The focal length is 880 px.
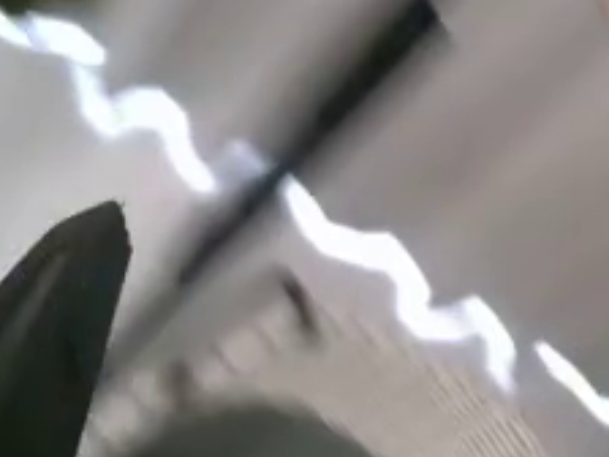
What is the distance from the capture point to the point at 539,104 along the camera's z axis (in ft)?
3.96

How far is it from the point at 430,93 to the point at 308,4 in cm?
21.0

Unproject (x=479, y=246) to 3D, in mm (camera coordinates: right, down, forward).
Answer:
(287, 28, 1404)

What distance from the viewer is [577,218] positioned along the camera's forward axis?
4.295ft

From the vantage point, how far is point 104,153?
4.300 ft

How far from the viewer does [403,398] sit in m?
0.83

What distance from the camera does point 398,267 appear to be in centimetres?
149.3

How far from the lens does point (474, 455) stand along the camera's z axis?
2.643ft

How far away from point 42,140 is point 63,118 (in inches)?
2.33

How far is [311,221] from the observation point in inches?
56.74

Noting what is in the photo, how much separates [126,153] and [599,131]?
2.240ft

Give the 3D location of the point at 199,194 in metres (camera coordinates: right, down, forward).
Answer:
(-0.152, -0.051, 1.363)

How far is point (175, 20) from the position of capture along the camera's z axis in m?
1.27

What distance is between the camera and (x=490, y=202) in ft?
4.42

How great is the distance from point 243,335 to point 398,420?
0.617ft

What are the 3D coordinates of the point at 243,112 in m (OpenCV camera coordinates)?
(-0.086, -0.174, 1.355)

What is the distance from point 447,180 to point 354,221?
0.604 feet
